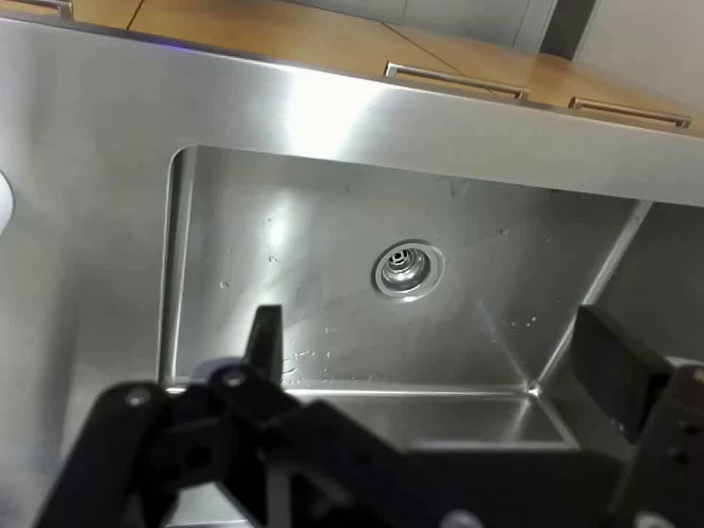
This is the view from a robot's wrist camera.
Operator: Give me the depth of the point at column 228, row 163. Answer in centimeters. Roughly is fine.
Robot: It's 75 cm away.
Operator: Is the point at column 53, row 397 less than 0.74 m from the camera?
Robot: yes
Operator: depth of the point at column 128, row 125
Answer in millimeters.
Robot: Roughly 437 mm from the viewpoint.
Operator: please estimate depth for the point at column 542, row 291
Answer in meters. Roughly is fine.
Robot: The depth is 1.05 m.
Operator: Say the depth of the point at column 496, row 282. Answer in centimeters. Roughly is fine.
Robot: It's about 101 cm away.
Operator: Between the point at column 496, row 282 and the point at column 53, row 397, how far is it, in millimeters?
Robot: ~744 mm
